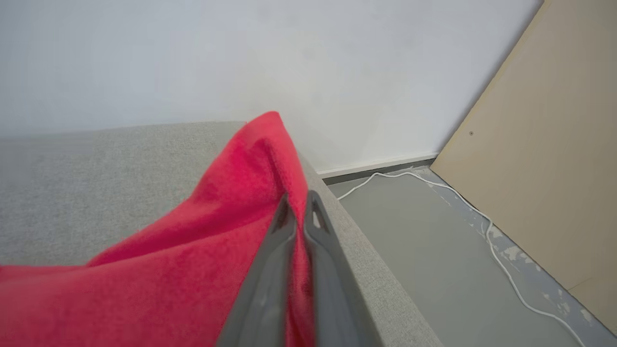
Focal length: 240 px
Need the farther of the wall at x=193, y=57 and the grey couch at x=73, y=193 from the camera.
The wall
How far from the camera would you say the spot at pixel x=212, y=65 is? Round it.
41 cm
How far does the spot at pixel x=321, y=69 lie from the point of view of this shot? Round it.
51 cm
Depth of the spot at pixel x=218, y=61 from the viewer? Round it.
41 cm
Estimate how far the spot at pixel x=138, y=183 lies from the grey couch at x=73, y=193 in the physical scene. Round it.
4 cm
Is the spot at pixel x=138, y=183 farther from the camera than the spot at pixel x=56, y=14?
No
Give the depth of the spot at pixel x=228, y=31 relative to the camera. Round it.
39 cm
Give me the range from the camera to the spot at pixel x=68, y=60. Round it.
32 cm
